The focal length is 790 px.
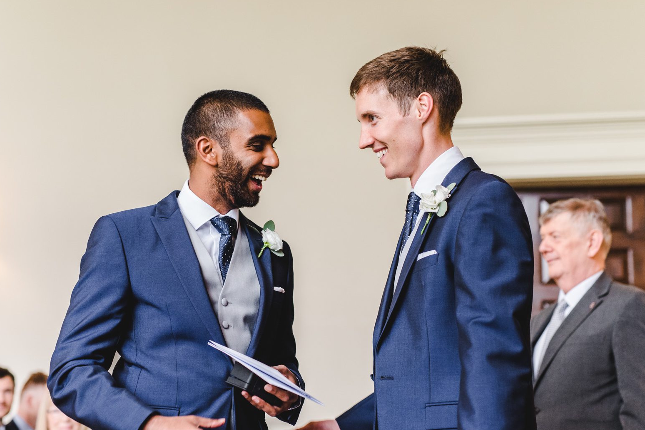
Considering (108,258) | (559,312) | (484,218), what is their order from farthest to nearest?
(559,312) > (108,258) > (484,218)

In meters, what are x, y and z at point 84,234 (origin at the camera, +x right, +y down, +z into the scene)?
(-1.47, 0.12, 4.81)

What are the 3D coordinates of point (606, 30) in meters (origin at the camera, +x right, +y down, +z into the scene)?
(1.62, -1.05, 4.57)

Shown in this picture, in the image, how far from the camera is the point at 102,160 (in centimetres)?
485

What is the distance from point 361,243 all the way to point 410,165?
254cm

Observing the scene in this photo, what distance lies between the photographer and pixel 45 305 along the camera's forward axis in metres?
4.77

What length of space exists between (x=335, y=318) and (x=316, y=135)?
3.55 ft

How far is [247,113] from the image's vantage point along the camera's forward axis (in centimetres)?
230

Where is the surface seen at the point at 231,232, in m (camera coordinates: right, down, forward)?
(-0.26, 0.05, 2.22)

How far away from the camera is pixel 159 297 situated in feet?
6.58

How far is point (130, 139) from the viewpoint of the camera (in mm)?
4837

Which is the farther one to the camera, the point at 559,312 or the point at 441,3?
the point at 441,3

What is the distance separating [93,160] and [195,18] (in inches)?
42.9

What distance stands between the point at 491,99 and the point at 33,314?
303cm

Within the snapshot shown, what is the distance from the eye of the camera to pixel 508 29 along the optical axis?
4636mm

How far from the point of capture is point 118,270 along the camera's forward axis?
2016 millimetres

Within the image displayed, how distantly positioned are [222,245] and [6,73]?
3.47m

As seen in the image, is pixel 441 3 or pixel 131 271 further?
pixel 441 3

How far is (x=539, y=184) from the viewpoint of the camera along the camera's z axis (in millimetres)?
4528

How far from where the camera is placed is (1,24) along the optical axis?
5.08 meters

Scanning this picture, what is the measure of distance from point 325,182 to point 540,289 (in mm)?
1374

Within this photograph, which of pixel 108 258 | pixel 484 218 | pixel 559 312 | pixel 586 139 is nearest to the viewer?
pixel 484 218

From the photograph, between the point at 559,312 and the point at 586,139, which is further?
the point at 586,139
